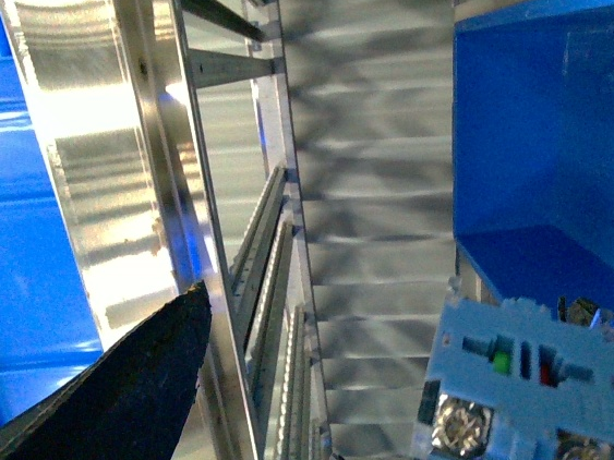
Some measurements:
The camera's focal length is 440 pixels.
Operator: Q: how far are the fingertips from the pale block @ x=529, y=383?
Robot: The fingertips are 3.7 centimeters from the pale block @ x=529, y=383.
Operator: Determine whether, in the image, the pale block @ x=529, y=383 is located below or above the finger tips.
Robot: In the image, the pale block @ x=529, y=383 is below the finger tips.
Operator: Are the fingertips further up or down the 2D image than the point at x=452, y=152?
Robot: The fingertips are further down in the 2D image.
